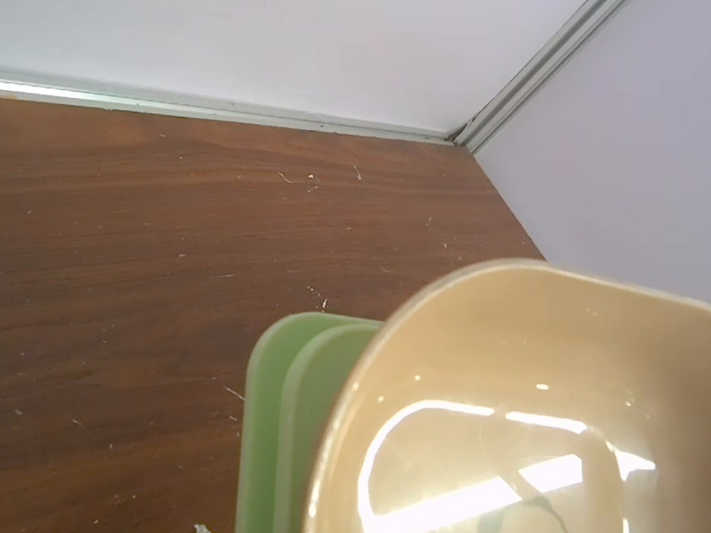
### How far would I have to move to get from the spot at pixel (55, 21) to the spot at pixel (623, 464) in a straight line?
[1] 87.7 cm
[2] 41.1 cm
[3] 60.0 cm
2

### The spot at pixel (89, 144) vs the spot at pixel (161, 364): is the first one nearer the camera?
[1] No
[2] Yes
1

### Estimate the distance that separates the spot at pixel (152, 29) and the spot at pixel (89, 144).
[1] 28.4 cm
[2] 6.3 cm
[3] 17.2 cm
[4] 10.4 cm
4

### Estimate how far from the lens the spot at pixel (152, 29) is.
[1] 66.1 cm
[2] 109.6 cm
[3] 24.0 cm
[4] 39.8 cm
4

